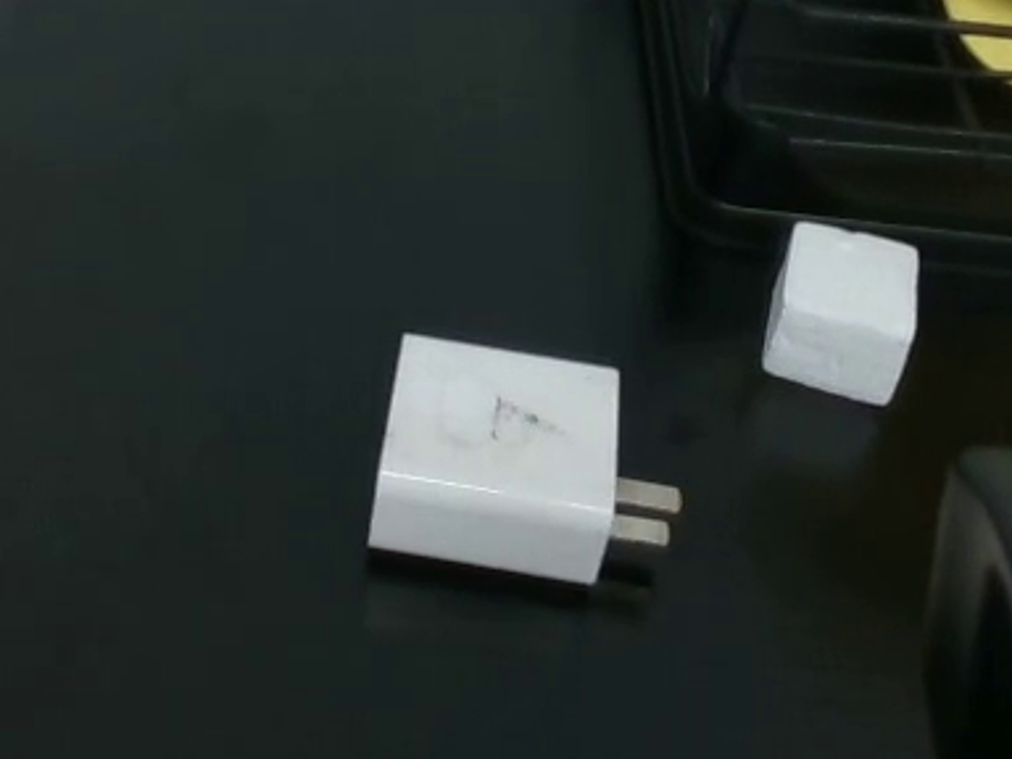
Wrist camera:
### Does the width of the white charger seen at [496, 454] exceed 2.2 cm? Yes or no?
yes

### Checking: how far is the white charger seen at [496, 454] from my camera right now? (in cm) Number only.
35.9

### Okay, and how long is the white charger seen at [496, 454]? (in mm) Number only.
70

